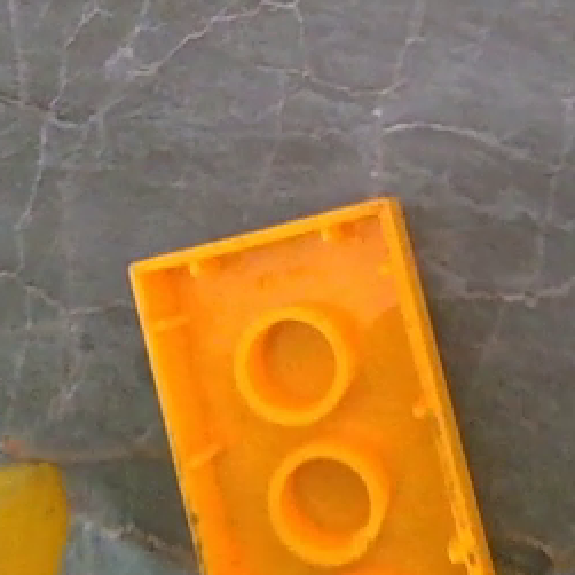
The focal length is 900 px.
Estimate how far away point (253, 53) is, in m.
0.12
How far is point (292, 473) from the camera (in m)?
0.10
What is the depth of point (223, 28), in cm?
11.8
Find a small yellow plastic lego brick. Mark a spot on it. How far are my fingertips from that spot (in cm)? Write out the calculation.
Where the fingertips would meet: pixel (409, 508), depth ~ 9.3 cm
Small yellow plastic lego brick: pixel (321, 470), depth ~ 10.3 cm
Ahead = object depth - fingertip depth = 10.3 - 9.3 = 1.0 cm
Right of the fingertips ~ -1.0 cm
Down from the fingertips ~ -0.1 cm
Straight-line distance = sqrt(ahead**2 + right**2 + down**2) = sqrt(1.0**2 + (-1.0)**2 + (-0.1)**2) = 1.4 cm
